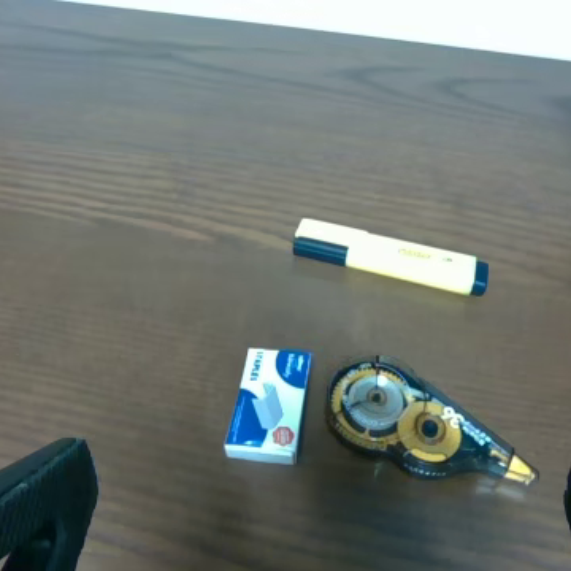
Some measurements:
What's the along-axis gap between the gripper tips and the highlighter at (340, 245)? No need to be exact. 0.22 m.
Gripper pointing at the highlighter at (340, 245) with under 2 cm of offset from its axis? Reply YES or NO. NO.
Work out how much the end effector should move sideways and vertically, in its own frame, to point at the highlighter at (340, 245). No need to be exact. 0.01 m to the right, then 0.04 m down.
